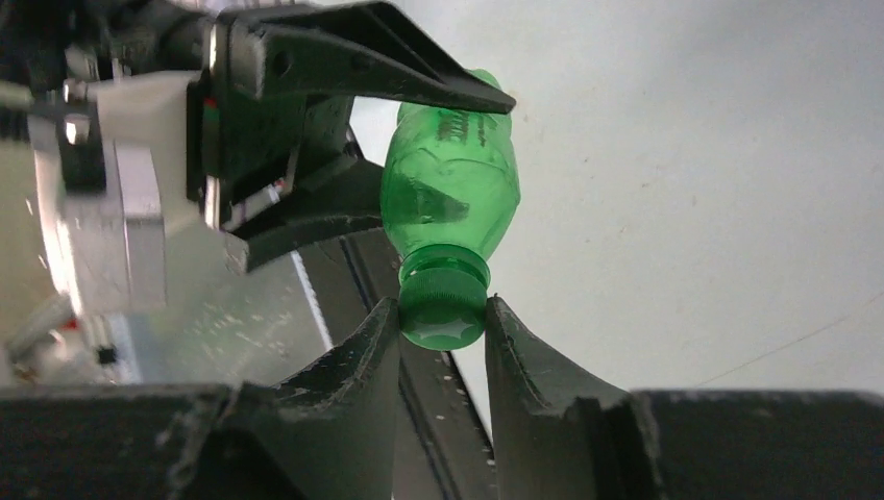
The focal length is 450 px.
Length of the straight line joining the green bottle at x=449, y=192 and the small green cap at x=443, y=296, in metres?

~0.049 metres

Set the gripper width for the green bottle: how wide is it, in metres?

~0.048 metres

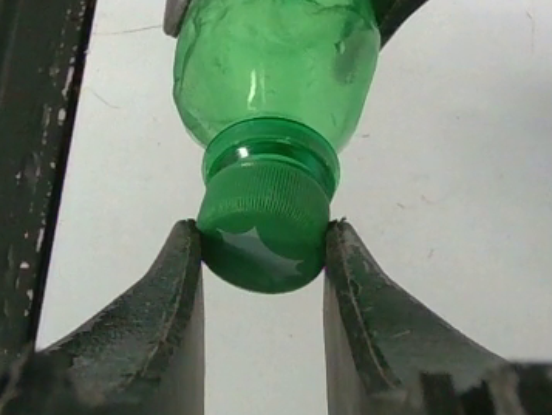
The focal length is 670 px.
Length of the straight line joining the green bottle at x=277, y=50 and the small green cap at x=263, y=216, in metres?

~0.053 metres

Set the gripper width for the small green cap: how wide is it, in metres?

~0.026 metres

